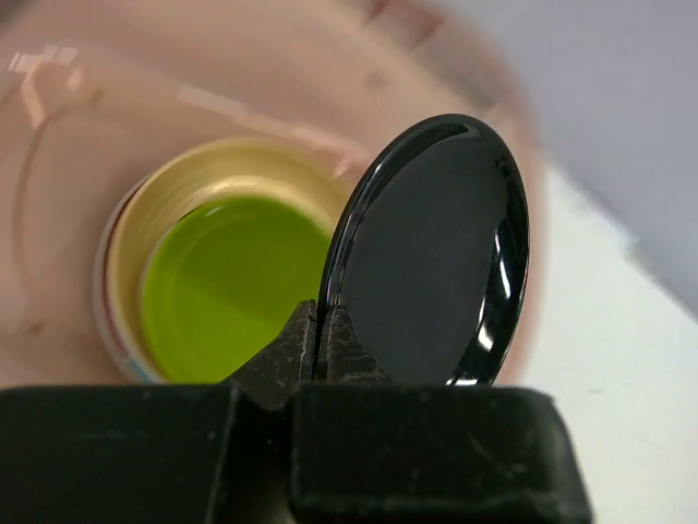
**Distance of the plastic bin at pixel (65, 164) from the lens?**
around 319mm

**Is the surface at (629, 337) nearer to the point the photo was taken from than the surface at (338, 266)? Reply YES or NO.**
NO

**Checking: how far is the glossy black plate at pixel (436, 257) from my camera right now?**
around 199mm

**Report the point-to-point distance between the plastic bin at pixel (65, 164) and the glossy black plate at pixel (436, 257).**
around 288mm

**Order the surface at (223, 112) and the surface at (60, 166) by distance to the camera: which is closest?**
the surface at (60, 166)

